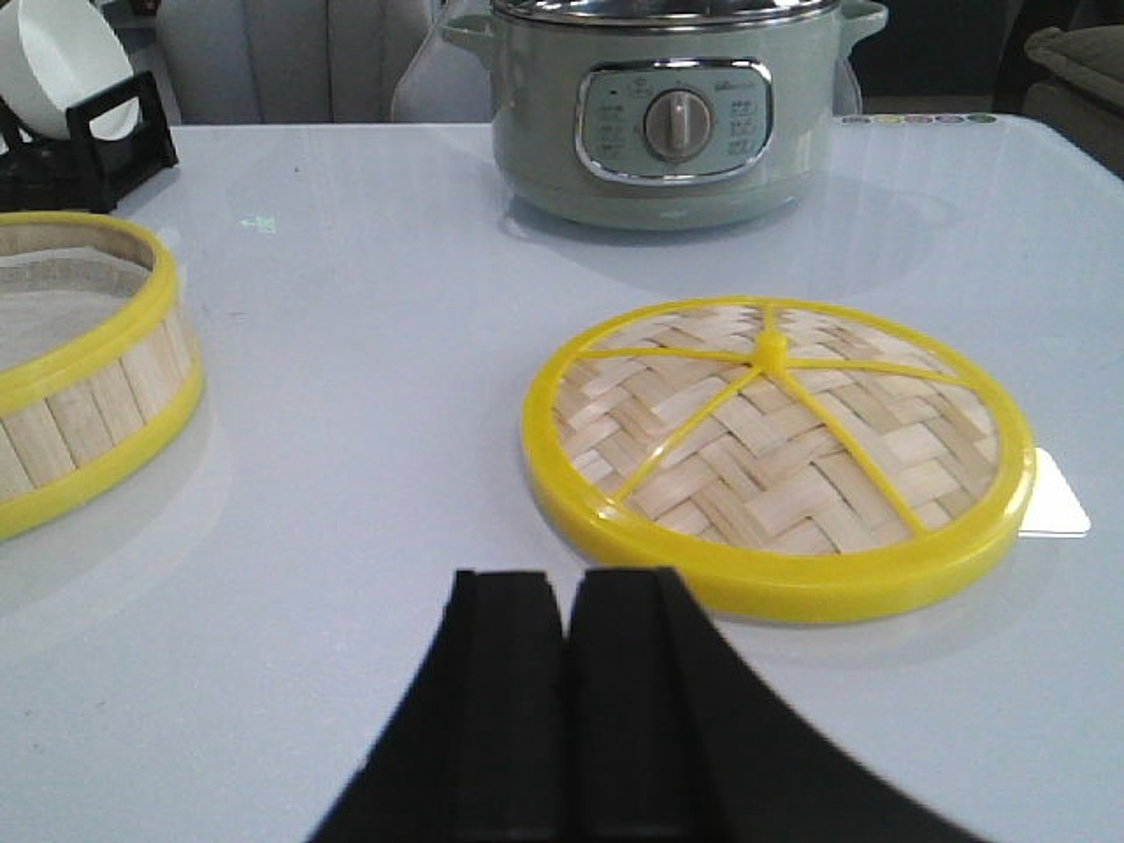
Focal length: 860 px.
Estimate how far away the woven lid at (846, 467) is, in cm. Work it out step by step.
True span ≈ 20.4 cm
Edge pixels: (524, 427), (1030, 490)
Span in pixels = √((1030 - 524)² + (490 - 427)²) = 510 px
Distance from the camera = focal length · true span / span in pixels = 860 · 20.4 / 510 = 34.4 cm
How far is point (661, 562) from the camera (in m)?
0.314
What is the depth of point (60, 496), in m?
0.367
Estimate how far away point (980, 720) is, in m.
0.276
